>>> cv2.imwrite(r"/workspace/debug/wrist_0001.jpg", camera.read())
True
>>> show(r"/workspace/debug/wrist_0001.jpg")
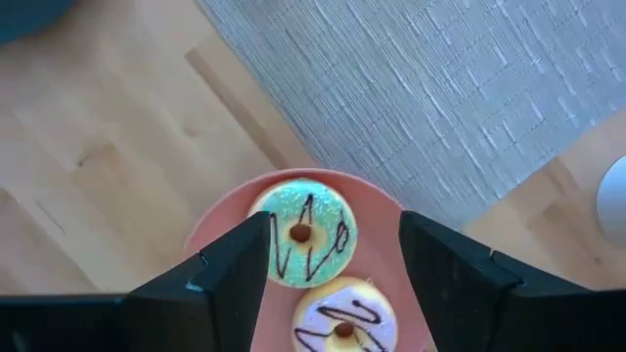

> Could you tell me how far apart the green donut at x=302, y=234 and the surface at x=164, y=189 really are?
I'd say 12.0 centimetres.
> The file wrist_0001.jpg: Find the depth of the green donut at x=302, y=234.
The green donut at x=302, y=234 sits about 22.6 centimetres away.
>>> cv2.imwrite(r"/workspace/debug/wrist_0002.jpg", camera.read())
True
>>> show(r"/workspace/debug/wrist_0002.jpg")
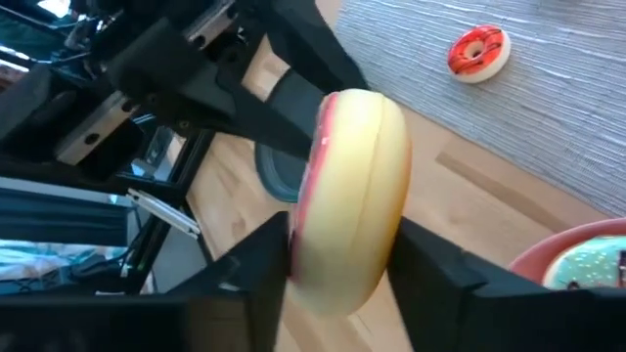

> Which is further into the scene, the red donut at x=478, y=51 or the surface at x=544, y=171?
I'd go with the red donut at x=478, y=51.
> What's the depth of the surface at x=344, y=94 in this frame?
9.4 centimetres, roughly.
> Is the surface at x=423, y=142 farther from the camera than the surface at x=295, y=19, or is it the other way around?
The farther one is the surface at x=423, y=142.
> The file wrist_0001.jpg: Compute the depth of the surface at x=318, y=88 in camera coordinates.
About 25.2 centimetres.
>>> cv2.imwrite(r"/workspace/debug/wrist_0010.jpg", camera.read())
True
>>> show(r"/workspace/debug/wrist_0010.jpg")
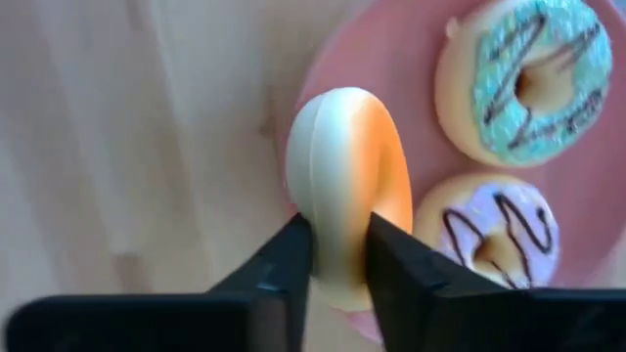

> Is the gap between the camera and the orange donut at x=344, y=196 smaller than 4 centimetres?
no
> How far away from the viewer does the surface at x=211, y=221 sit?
I'd say 15.7 centimetres.
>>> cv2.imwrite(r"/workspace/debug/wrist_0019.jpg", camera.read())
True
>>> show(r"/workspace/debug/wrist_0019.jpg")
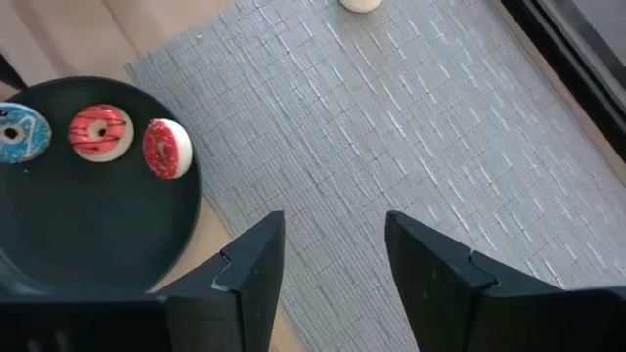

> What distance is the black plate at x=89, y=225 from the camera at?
It's about 27.1 centimetres away.
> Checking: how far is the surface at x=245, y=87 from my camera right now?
The camera is 30.6 centimetres from the surface at x=245, y=87.
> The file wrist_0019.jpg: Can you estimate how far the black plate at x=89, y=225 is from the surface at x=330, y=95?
About 24.5 centimetres, straight-line.
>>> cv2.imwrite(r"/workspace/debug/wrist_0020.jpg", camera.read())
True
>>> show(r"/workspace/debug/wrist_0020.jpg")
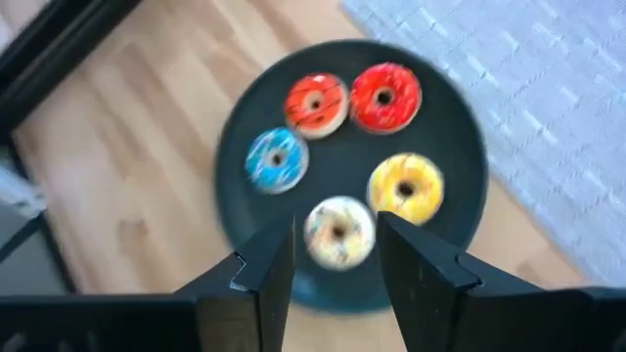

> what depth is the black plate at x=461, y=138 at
Roughly 21.8 centimetres.
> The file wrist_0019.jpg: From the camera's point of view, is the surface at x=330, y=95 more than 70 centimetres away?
no
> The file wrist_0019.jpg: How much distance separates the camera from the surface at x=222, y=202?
I'd estimate 29.1 centimetres.
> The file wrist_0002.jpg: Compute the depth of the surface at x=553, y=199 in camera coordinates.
Somewhere near 22.8 centimetres.
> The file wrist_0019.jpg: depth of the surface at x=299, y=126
Approximately 30.6 centimetres.
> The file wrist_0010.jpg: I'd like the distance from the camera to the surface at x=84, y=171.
14.1 centimetres, roughly.
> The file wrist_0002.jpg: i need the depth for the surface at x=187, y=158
It's roughly 63.6 centimetres from the lens.
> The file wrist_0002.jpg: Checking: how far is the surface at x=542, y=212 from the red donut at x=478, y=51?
It's about 14.2 centimetres.
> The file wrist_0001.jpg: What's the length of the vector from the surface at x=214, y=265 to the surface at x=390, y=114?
Roughly 21.8 centimetres.
